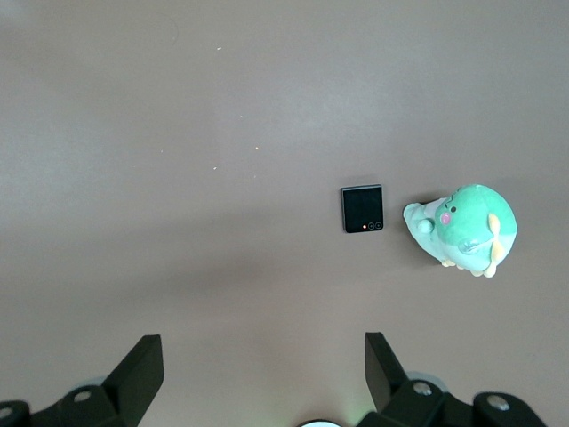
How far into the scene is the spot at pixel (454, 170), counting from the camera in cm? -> 61.6
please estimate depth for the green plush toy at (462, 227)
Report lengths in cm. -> 47.1
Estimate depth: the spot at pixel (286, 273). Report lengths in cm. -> 65.0
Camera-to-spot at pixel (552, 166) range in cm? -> 61.4
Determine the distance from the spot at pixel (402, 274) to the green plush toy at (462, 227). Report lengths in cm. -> 20.5
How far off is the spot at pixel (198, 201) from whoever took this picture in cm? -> 62.5
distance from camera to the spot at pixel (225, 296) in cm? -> 65.8
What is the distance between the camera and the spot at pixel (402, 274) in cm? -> 65.1
